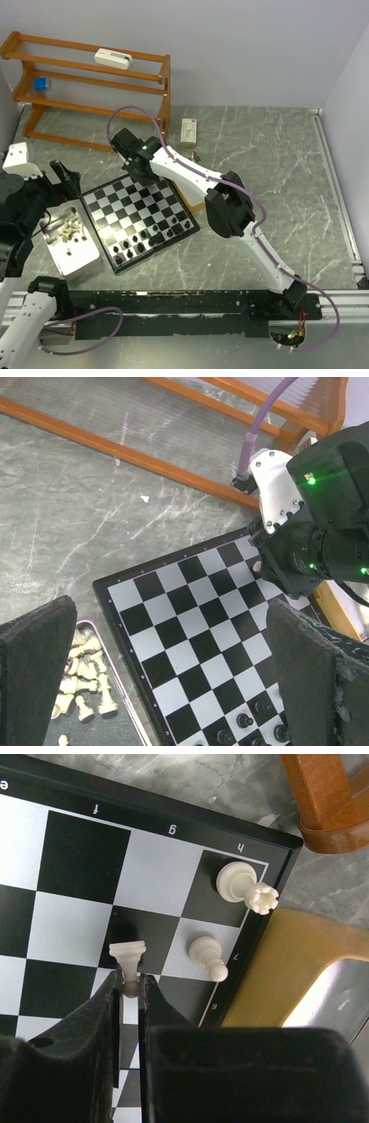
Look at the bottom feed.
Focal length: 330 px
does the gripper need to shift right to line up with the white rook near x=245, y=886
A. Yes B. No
A.
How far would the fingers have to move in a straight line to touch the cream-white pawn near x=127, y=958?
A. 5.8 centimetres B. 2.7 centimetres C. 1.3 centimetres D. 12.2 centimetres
C.
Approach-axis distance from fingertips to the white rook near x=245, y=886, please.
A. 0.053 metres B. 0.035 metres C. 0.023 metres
C.
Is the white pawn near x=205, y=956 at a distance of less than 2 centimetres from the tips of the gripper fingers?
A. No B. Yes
A.
